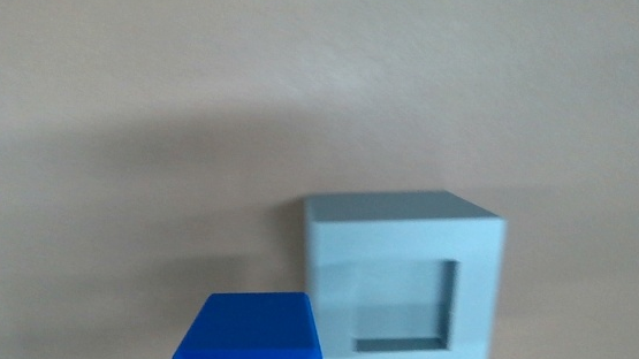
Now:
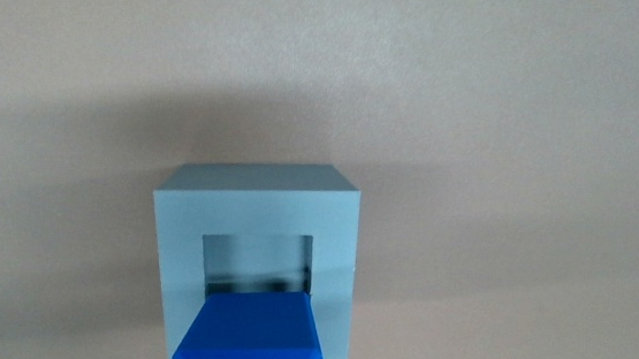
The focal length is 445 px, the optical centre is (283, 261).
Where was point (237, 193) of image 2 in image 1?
[384, 222]
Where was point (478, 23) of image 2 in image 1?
[587, 50]
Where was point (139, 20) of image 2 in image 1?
[268, 63]
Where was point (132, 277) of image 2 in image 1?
hidden
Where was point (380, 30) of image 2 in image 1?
[491, 62]
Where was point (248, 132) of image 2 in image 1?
[364, 161]
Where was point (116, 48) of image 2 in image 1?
[246, 90]
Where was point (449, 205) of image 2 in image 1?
[555, 223]
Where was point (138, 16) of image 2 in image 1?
[267, 60]
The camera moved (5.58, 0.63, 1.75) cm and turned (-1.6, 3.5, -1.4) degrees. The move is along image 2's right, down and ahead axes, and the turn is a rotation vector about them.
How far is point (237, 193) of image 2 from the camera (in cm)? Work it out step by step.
Same point in image 1: (384, 222)
Lens distortion: small
Corrected for the turn = (384, 222) rotated by (1.6, -3.5, 1.4) degrees = (357, 212)
Disparity in x = 357 - 237 = 120 px
Pixels from centre = 357 - 283 = 74 px
Depth = (focal length * move right - pixels from centre * move ahead) / disparity = (445 * 5.58 - 74 * 1.75) / 120 = (2483.1 - 129.5) / 120 = 2353.6 / 120 = 19.6 cm
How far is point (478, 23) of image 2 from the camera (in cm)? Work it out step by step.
Same point in image 1: (587, 50)
Lens distortion: small
Corrected for the turn = (587, 50) rotated by (1.6, -3.5, 1.4) degrees = (557, 50)
Disparity in x = 557 - 478 = 79 px
Pixels from centre = 557 - 283 = 274 px
Depth = (focal length * move right - pixels from centre * move ahead) / disparity = (445 * 5.58 - 274 * 1.75) / 79 = (2483.1 - 479.5) / 79 = 2003.6 / 79 = 25.4 cm
